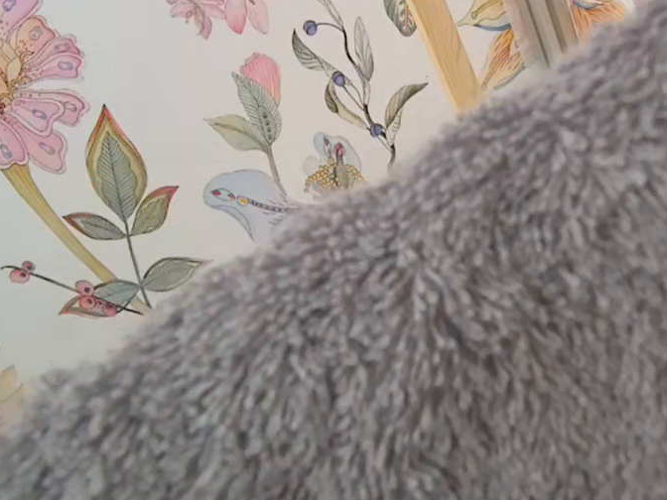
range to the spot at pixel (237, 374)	0.093 metres
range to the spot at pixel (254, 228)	0.641 metres
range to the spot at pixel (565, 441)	0.084 metres
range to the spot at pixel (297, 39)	0.610 metres
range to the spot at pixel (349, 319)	0.090 metres
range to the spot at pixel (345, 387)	0.089 metres
